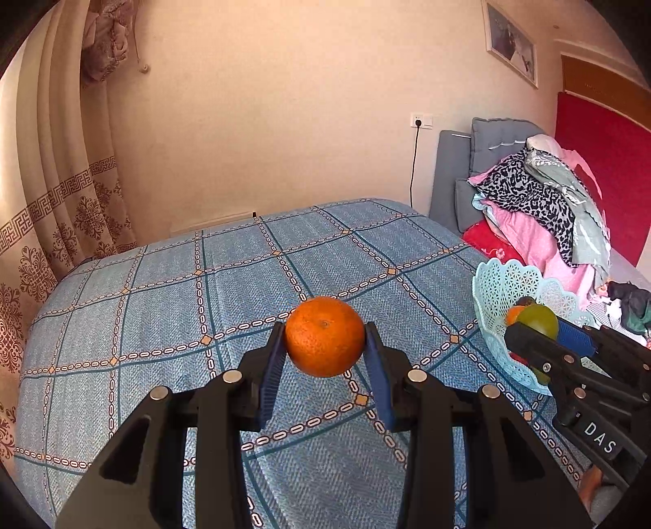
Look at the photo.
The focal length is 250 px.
estimated depth of pixel (398, 212)	19.8 inches
depth of pixel (311, 135)	41.4 inches
pixel (493, 329) ↔ pixel (492, 378) distance	2.8 inches
pixel (431, 174) range from camera	56.7 inches
range to pixel (228, 79)	30.2 inches
